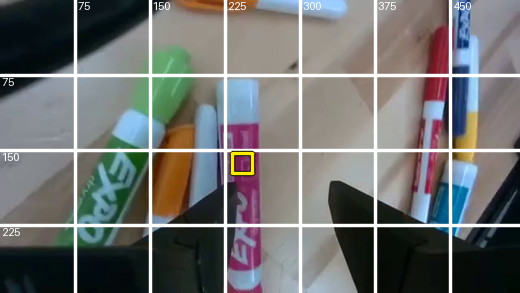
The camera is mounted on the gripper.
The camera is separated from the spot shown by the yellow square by 11.2 cm.
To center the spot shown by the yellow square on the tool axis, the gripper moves 1.8 cm left and 1.2 cm up.
